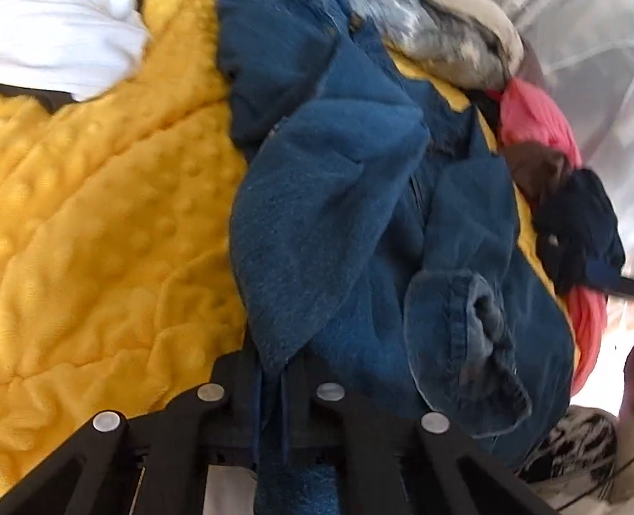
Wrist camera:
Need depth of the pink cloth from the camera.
Roughly 22.9 inches.
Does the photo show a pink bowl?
Nope.
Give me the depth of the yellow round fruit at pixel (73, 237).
This photo doesn't show any yellow round fruit.
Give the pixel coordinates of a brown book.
I can't tell, because I don't see any brown book.
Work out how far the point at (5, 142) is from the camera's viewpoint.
Roughly 4.3 inches.
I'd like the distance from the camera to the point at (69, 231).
Roughly 4.4 inches.
